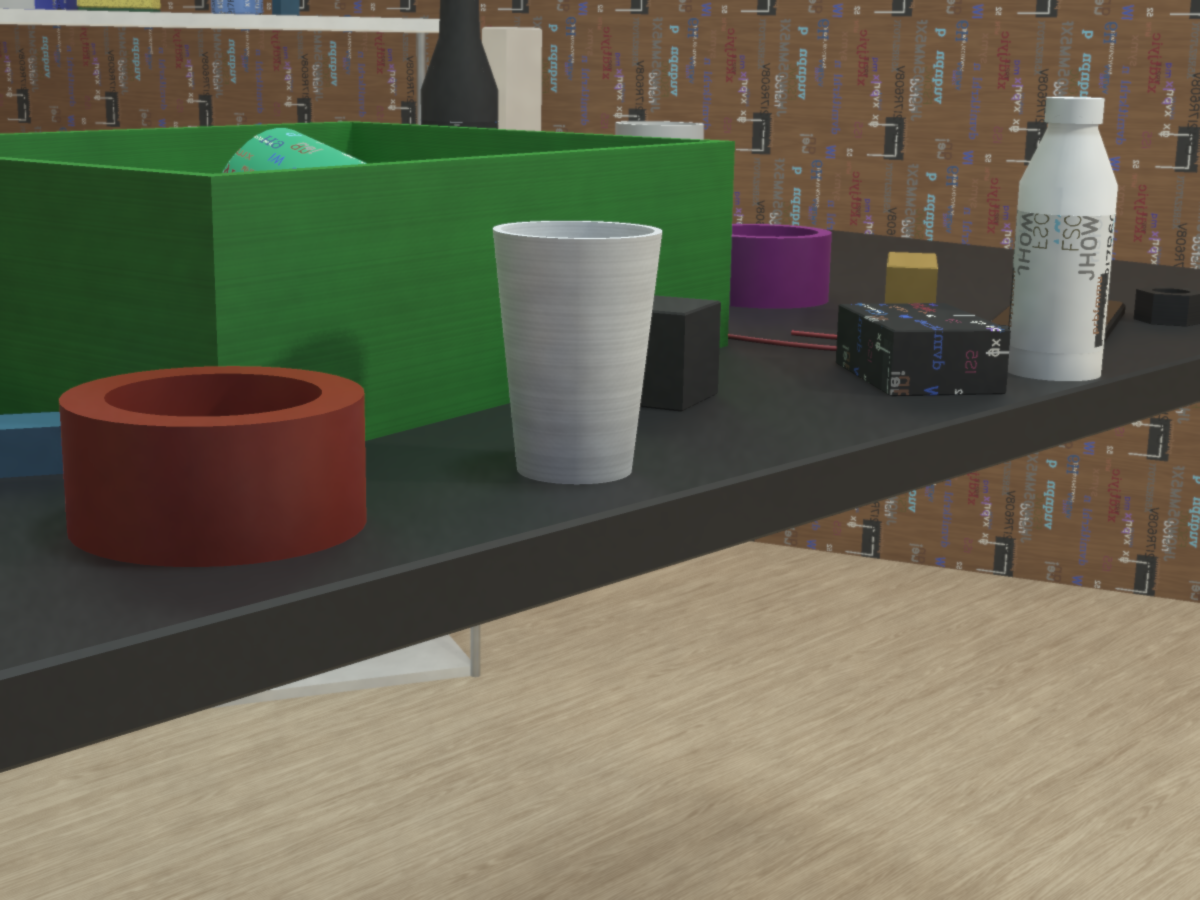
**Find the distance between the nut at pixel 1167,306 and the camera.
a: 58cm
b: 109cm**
b

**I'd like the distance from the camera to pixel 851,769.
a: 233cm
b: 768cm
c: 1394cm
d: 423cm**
a

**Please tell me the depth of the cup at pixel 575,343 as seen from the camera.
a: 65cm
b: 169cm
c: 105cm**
a

